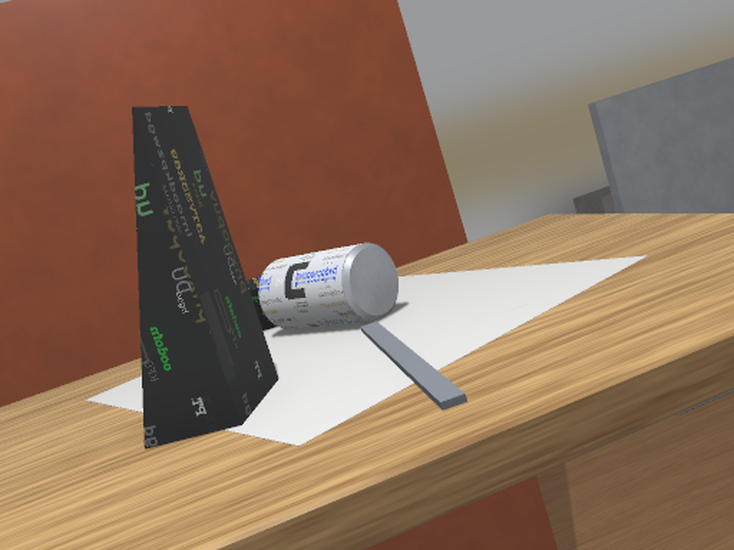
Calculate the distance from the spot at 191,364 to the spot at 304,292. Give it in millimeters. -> 207
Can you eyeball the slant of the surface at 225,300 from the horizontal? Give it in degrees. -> 90
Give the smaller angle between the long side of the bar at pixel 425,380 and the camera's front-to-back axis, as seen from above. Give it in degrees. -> 8
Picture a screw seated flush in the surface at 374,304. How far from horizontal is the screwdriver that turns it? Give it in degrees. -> 0
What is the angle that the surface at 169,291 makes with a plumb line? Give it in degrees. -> 0
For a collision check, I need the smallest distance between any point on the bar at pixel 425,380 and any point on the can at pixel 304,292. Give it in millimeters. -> 12
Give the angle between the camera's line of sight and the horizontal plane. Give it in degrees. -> 9
